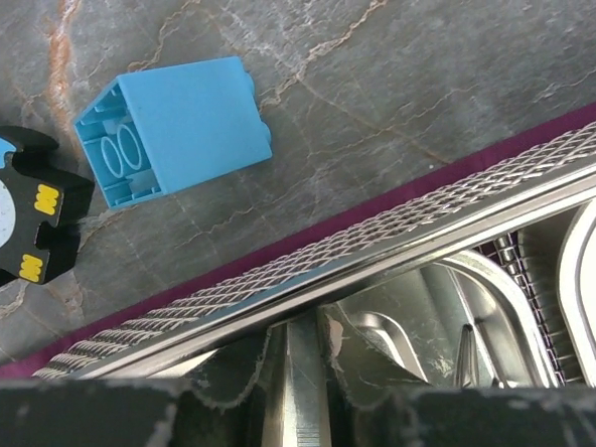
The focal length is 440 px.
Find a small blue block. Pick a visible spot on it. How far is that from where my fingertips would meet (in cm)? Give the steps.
Where the fingertips would meet: at (300, 297), depth ≈ 14.9 cm
Small blue block: at (172, 130), depth ≈ 11.5 cm
Ahead = object depth − fingertip depth = 11.5 − 14.9 = -3.4 cm
Right of the fingertips ≈ -3.3 cm
Down from the fingertips ≈ -4.8 cm
Total distance = √(ahead² + right² + down²) = √((-3.4)² + (-3.3)² + (-4.8)²) = 6.7 cm
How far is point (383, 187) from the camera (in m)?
0.149
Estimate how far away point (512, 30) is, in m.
0.134
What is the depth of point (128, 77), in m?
0.108
